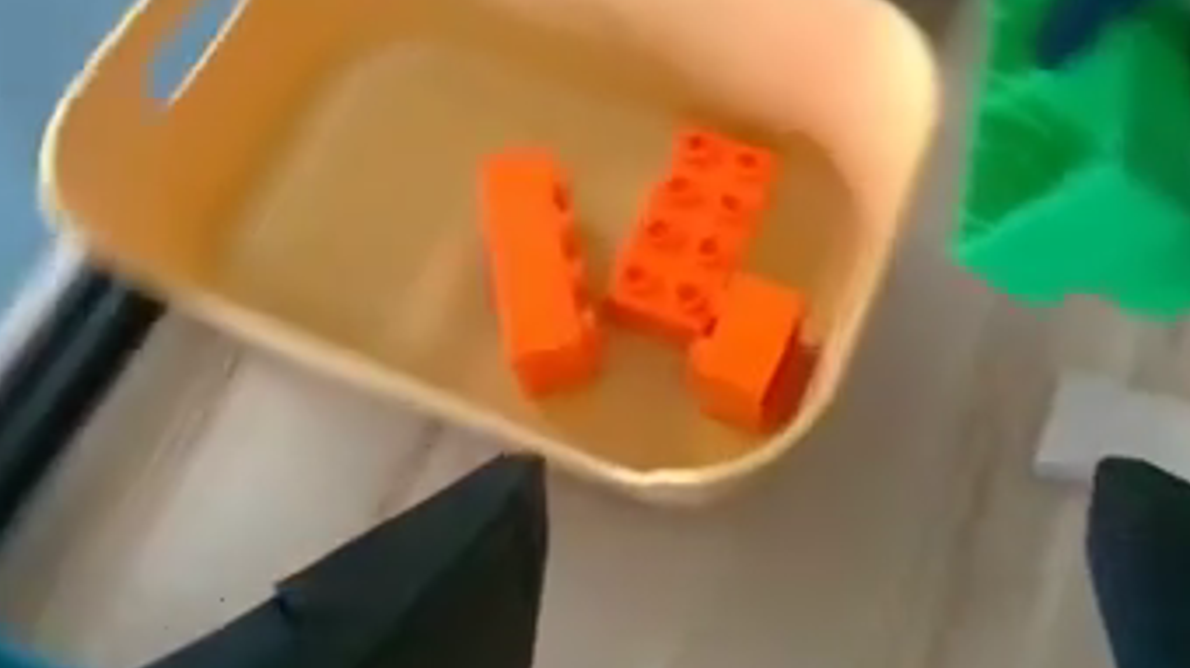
Prompt: If the arm slides the bright green block at pixel x=1104, y=215 to the left in the image, does that move it toward or away from the red-orange block at pixel x=537, y=271?
Response: Toward.

Prompt: If this photo were turned upside down, would the bright green block at pixel x=1104, y=215 show up to the left or right of the red-orange block at pixel x=537, y=271?
Response: Left.

